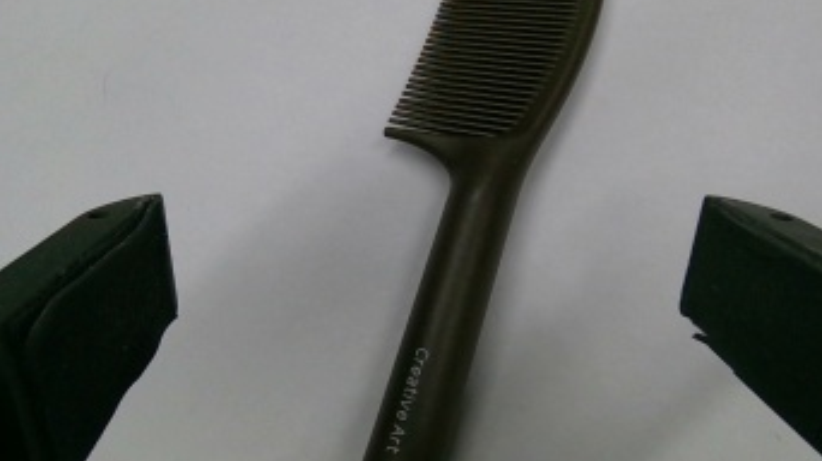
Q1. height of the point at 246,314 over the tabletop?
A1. About 0.000 m

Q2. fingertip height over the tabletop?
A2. About 0.044 m

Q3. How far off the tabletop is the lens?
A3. About 0.150 m

